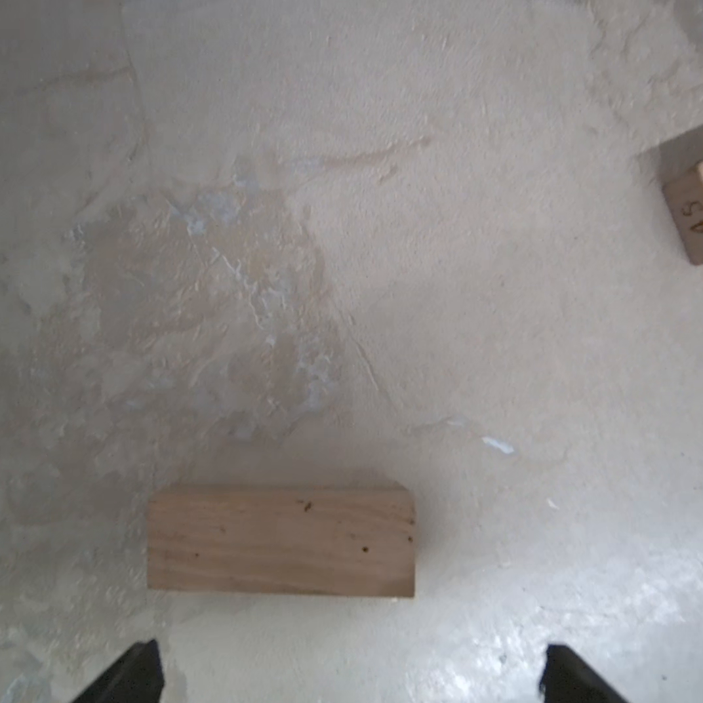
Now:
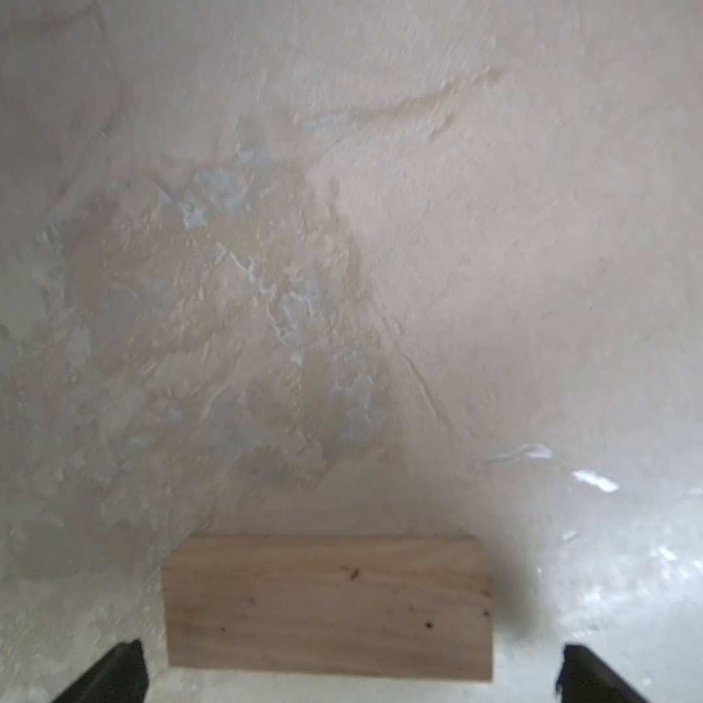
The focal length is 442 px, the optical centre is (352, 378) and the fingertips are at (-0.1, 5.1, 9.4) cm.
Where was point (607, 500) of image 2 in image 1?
[507, 459]
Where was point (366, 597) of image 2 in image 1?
[316, 526]
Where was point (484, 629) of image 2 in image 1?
[408, 553]
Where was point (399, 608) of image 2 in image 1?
[342, 534]
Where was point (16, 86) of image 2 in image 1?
[61, 119]
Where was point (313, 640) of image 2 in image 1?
[272, 563]
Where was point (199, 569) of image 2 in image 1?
[180, 503]
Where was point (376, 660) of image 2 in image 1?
[321, 579]
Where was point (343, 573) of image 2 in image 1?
[299, 505]
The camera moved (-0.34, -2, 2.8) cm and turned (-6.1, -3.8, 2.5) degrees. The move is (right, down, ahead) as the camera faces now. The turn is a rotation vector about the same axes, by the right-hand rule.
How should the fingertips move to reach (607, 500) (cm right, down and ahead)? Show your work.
Match in image 1: (507, 459)
Lens distortion: small
Without the rotation = (507, 459) rotated by (6.1, 3.8, -2.5) degrees = (541, 405)
Parallax in y = 405 - 500 = -95 px
Pixels from centre = 405 - 378 = 27 px
Depth = (focal length * move down - pixels from centre * move ahead) / parallax = (442 * (-2) - 27 * 2.8) / (-95) = (-884 - 75.6) / (-95) = -959.6 / (-95) = 10.1 cm
Right of the camera: about 5.9 cm
Down from the camera: about 2.6 cm
From the fingertips = (right, down, depth) - fingertips = (5.9, 2.6, 10.1) - (-0.1, 5.1, 9.4) = (6.0, -2.5, 0.7) cm
If I closed now, would that point be between the fingertips? no
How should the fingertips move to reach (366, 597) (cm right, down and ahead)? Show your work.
Match in image 1: (316, 526)
Lens distortion: small
Without the rotation = (316, 526) rotated by (6.1, 3.8, -2.5) degrees = (351, 476)
Parallax in y = 476 - 597 = -121 px
Pixels from centre = 476 - 378 = 98 px
Depth = (focal length * move down - pixels from centre * move ahead) / parallax = (442 * (-2) - 98 * 2.8) / (-121) = (-884 - 274.4) / (-121) = -1158.4 / (-121) = 9.6 cm
Right of the camera: about 0.3 cm
Down from the camera: about 4.5 cm
From the fingertips = (right, down, depth) - fingertips = (0.3, 4.5, 9.6) - (-0.1, 5.1, 9.4) = (0.4, -0.6, 0.2) cm
If I closed now, would that point be between the fingertips? yes
